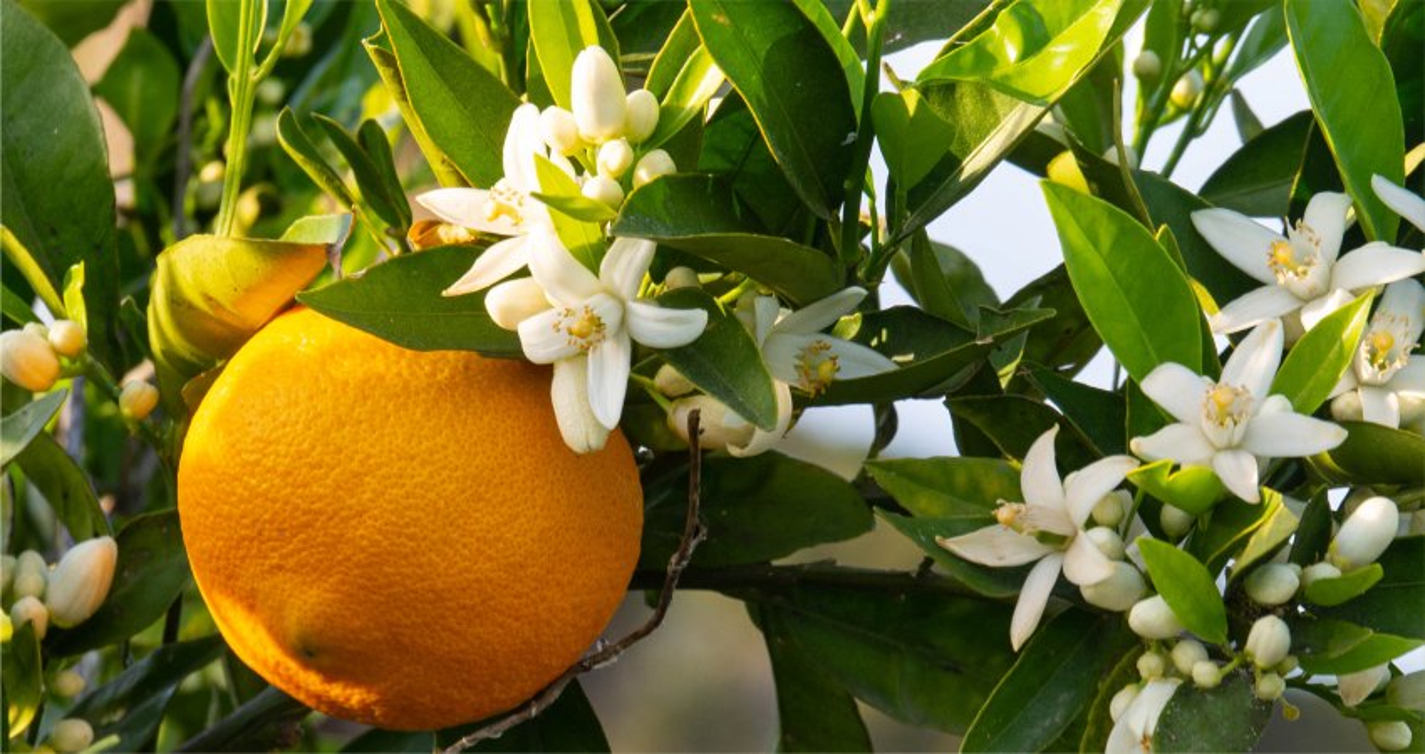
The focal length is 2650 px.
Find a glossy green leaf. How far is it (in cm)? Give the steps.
Location: (416, 305)
Edge pixels: (299, 295), (517, 337)
Apparent span = √((517 − 299)² + (337 − 295)²) = 222 px
Real span ≈ 3.6 cm
Depth = focal length × real span ÷ apparent span = 2650 × 3.6 ÷ 222 = 43.0 cm
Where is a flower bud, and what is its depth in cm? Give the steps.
Location: (597, 96)
Edge pixels: (590, 46), (602, 143)
Apparent span = √((602 − 590)² + (143 − 46)²) = 98 px
Real span ≈ 1.6 cm
Depth = focal length × real span ÷ apparent span = 2650 × 1.6 ÷ 98 = 43.3 cm
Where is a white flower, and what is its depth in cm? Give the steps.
Location: (1045, 530)
Edge pixels: (1010, 642), (1110, 456)
Apparent span = √((1110 − 1010)² + (642 − 456)²) = 211 px
Real span ≈ 3.4 cm
Depth = focal length × real span ÷ apparent span = 2650 × 3.4 ÷ 211 = 42.7 cm
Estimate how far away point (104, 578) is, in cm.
49.6
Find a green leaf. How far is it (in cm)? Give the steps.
Location: (756, 511)
Edge pixels: (644, 525), (860, 498)
Apparent span = √((860 − 644)² + (525 − 498)²) = 218 px
Real span ≈ 4.1 cm
Depth = focal length × real span ÷ apparent span = 2650 × 4.1 ÷ 218 = 49.8 cm
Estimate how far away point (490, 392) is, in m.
0.435
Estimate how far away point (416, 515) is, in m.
0.425
